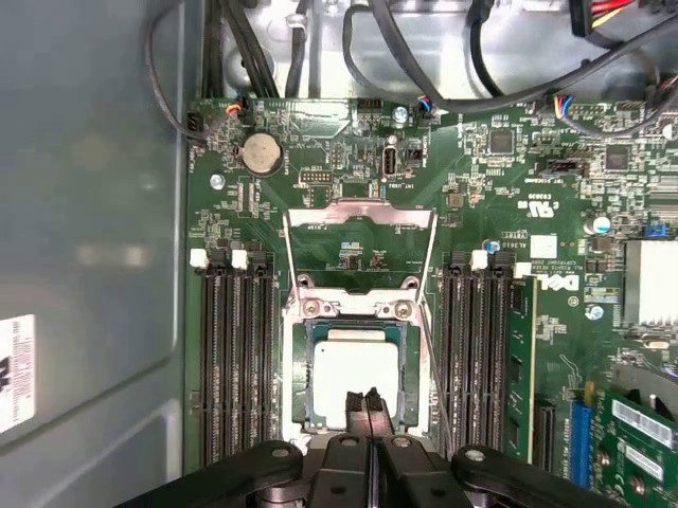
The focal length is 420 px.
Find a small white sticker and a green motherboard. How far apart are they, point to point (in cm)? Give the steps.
Small white sticker: at (17, 339), depth ≈ 11.5 cm
Green motherboard: at (373, 227), depth ≈ 21.2 cm
Difference across the image ≈ 11.4 cm
Depth difference = 21.2 − 11.5 = 9.7 cm
Total distance = √(difference across the image² + depth difference²) = √(11.4² + 9.7²) = 15.0 cm
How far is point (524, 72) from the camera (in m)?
0.23
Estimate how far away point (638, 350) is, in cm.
21.4
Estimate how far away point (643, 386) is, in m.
0.17
